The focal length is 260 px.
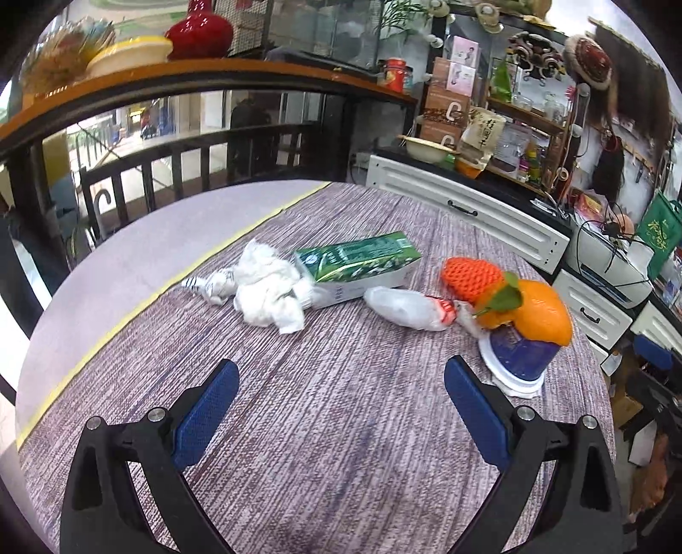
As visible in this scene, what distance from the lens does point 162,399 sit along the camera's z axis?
6.11 inches

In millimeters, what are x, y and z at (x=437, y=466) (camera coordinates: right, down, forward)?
(69, 128, 145)

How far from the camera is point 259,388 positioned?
18.2 cm

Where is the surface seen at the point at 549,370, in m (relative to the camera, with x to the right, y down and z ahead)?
(0.236, 0.096, 0.216)

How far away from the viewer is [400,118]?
1110mm

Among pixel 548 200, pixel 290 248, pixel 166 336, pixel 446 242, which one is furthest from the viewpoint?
pixel 548 200

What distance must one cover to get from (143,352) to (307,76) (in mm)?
688

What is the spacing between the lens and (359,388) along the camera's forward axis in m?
0.194

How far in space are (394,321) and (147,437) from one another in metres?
0.200

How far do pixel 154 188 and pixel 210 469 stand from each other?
1108 mm

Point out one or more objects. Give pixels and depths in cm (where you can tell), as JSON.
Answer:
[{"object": "striped purple cloth", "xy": [332, 426], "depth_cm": 16.7}, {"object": "crumpled white tissue", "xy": [268, 289], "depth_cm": 21.5}, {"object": "upturned blue cup", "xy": [518, 353], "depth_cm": 19.0}, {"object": "clear plastic wrapper", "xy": [405, 309]}, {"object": "orange foam net", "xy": [471, 277]}, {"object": "green carton", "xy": [358, 264], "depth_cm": 24.0}]

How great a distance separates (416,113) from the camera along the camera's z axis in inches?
40.18

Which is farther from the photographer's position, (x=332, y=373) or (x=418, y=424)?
(x=332, y=373)

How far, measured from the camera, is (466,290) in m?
0.273

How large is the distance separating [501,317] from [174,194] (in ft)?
3.949

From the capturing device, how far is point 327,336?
0.760 feet

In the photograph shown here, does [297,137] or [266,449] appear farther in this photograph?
[297,137]

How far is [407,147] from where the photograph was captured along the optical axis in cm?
82.7
